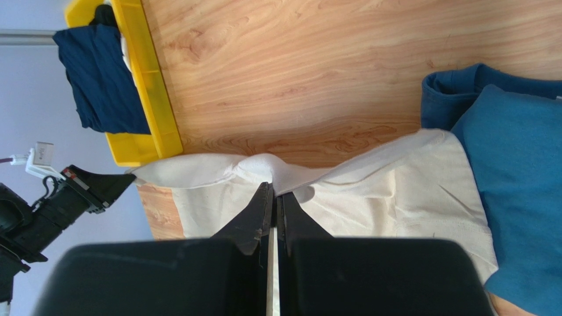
1. Tell me how far into the scene point (348,154) sits, measured from the camera. [inches]
14.7
2. Need depth of point (323,22) from the camera. [inches]
13.4
3. Between point (28,39) and point (332,52), which is further from where the shot was taken?
point (28,39)
4. Which is the more faraway one, point (217,107) or point (485,77)?
point (217,107)
